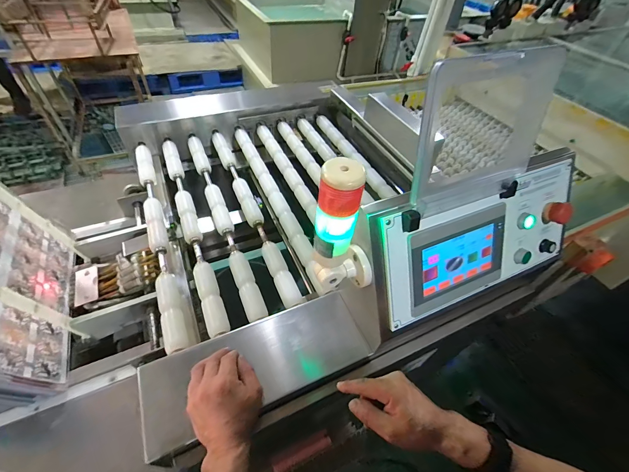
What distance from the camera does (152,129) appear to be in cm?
110.0

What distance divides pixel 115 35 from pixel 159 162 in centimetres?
173.7

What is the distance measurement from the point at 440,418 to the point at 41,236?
104.5cm

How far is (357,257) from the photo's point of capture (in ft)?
1.478

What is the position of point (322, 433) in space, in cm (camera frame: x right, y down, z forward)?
(3.1, 72.3, 108.9)

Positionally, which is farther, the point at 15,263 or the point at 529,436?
the point at 529,436

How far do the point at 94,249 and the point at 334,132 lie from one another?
34.27 inches

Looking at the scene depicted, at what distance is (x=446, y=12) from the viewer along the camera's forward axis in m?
1.231

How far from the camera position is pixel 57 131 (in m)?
2.124

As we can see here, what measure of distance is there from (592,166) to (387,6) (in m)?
1.964

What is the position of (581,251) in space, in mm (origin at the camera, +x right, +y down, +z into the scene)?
(736, 44, 821)

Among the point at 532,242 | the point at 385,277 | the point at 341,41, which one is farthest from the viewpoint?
the point at 341,41

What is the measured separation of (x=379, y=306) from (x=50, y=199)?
130.3cm

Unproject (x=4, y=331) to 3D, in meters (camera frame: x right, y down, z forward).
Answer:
(-0.632, 0.195, 0.608)

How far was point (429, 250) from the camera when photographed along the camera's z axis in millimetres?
462

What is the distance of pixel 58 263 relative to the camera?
852mm

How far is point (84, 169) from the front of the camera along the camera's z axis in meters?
2.305

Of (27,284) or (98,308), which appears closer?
(27,284)

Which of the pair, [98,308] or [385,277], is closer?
[385,277]

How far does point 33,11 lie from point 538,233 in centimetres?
286.6

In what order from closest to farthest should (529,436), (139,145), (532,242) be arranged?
(532,242)
(139,145)
(529,436)

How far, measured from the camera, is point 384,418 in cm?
37.4

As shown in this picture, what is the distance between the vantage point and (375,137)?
3.261 feet
